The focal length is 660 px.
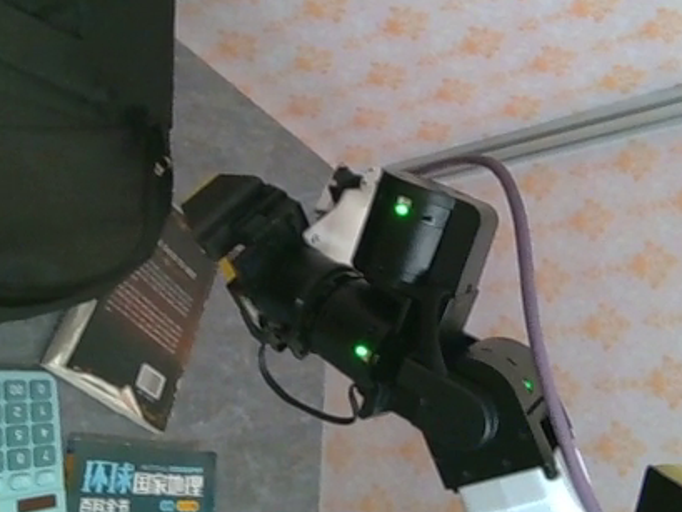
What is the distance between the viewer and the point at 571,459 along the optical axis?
0.34 m

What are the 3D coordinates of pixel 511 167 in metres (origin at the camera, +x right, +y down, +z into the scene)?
(0.239, -0.125, 0.940)

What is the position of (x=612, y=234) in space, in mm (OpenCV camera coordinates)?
(337, -27, 832)

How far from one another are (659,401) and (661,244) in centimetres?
18.6

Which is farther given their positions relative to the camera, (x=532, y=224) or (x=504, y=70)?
(x=532, y=224)

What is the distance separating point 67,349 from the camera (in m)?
0.53

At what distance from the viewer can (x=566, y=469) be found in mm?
338

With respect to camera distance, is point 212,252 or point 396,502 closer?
point 212,252

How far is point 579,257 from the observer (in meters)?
0.84

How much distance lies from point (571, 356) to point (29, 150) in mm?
644

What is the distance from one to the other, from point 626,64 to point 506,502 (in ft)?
2.06

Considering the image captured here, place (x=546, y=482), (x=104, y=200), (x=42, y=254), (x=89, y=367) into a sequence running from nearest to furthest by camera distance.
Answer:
(x=546, y=482)
(x=42, y=254)
(x=104, y=200)
(x=89, y=367)

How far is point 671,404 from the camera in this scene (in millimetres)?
734

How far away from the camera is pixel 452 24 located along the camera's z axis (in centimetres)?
73.6

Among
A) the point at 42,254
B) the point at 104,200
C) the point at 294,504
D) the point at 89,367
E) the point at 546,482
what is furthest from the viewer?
the point at 294,504

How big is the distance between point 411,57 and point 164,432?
1.664ft

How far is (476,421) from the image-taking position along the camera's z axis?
0.33 m

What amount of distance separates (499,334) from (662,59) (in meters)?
0.38

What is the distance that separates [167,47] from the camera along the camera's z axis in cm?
57.9

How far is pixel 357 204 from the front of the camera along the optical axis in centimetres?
45.1

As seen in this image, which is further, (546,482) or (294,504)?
(294,504)

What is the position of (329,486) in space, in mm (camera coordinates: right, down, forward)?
(-17, 322, 915)

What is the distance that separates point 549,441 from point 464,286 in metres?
0.09
